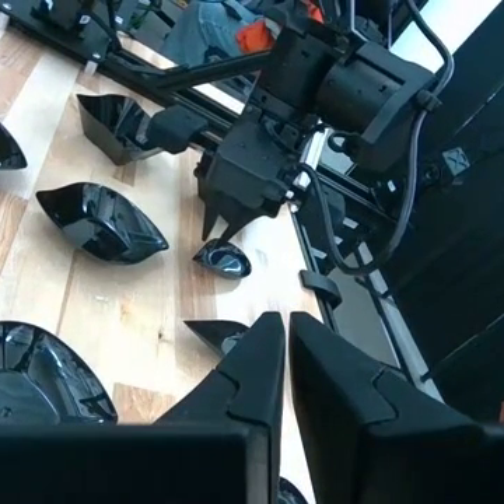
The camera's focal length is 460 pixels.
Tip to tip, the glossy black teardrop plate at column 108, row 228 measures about 0.085 m.
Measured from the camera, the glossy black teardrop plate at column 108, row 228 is 0.365 m away.
